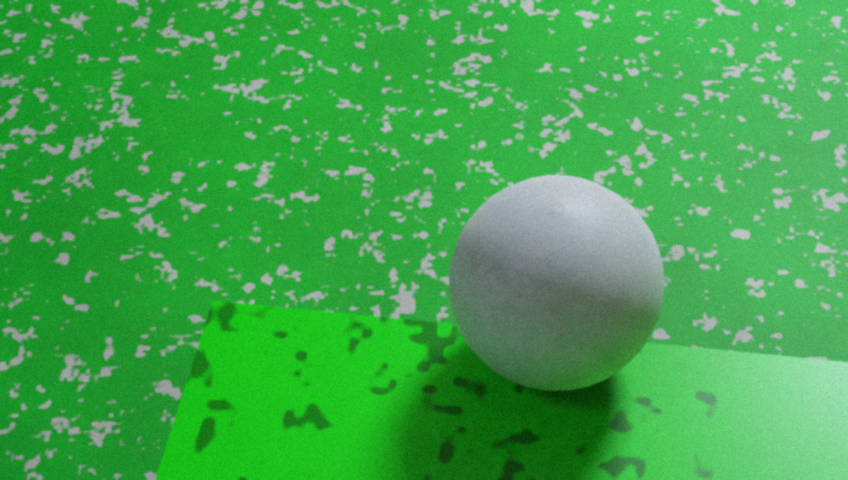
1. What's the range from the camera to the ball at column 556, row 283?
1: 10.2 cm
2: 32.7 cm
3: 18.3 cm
2: 32.7 cm
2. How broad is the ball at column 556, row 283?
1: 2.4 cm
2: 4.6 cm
2: 4.6 cm
